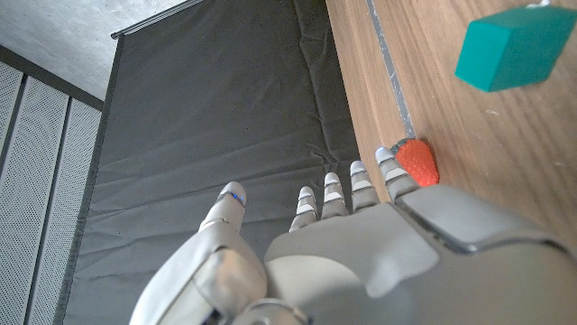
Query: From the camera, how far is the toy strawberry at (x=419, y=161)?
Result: Approx. 192 millimeters
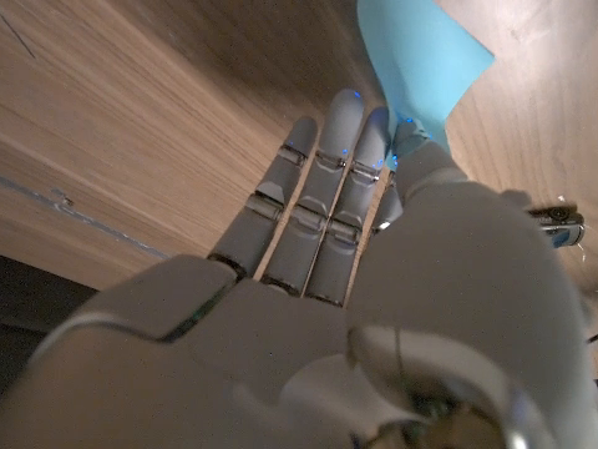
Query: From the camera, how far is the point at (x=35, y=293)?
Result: Approx. 509 millimeters
